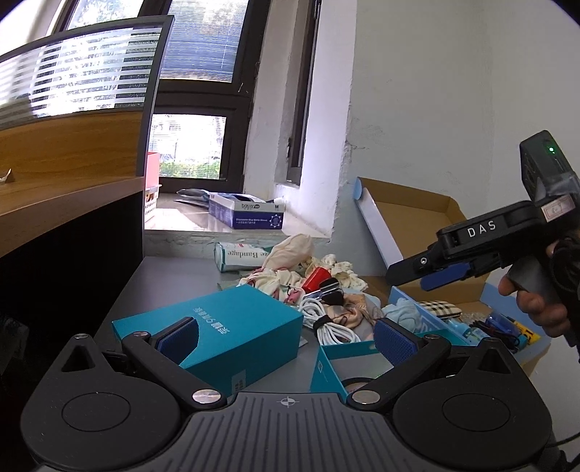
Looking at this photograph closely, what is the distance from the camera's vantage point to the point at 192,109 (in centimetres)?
120.5

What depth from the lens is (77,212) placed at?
0.20 meters

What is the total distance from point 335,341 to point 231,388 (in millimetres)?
121

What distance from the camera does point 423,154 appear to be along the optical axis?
61.6cm

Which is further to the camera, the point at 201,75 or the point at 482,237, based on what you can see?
the point at 201,75

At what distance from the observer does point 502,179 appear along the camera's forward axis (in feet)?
2.15

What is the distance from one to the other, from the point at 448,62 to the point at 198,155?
1212 mm

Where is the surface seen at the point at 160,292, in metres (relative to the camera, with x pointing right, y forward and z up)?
(-0.190, 0.371, -0.060)

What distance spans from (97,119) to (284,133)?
3.100 feet

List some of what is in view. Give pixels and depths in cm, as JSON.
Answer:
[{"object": "teal box", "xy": [218, 327], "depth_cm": 22.1}, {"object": "open teal tray", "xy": [328, 367], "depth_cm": 19.8}]

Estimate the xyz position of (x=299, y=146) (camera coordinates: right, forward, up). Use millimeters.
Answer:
(52, 1159, 476)

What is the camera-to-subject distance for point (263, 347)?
9.02 inches

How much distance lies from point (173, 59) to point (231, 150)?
641 mm

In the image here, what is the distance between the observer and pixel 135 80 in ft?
1.24

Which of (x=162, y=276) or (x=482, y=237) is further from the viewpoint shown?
(x=162, y=276)

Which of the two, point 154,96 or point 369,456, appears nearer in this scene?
point 369,456

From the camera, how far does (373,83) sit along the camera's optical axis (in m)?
0.53

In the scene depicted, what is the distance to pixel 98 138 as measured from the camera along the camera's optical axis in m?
0.39
